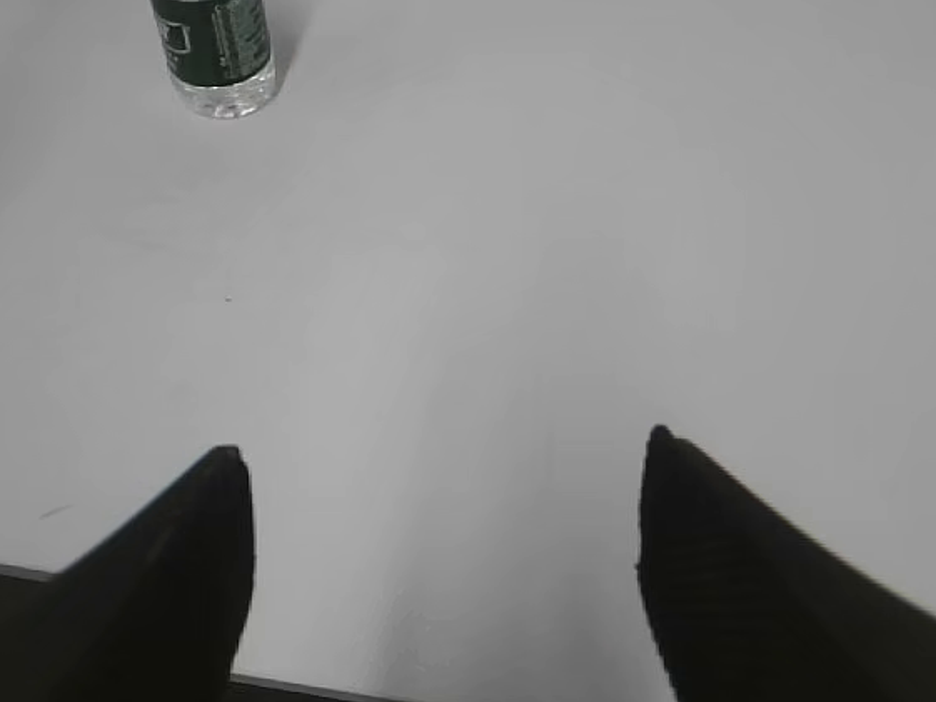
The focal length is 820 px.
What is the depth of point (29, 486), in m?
0.35
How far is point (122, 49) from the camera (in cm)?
50.3
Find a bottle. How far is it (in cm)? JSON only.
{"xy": [212, 30], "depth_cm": 41.2}
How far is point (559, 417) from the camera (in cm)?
38.1
